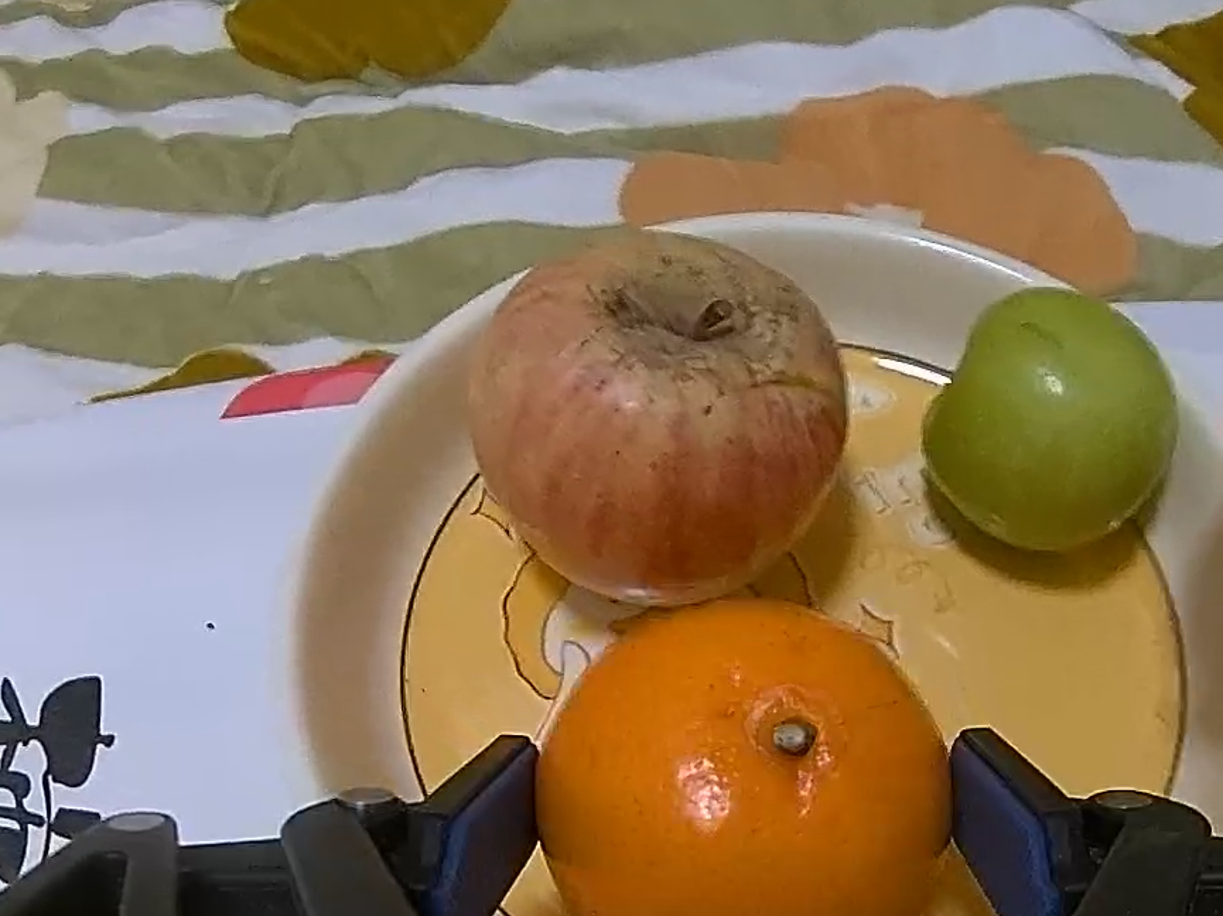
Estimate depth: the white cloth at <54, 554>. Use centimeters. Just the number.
23.1

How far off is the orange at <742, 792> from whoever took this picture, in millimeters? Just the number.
128

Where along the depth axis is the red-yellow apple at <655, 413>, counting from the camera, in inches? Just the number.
6.7

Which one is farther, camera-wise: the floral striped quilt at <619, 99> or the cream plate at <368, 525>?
floral striped quilt

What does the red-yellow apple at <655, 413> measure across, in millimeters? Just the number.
68

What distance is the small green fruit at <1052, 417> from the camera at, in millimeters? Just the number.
197

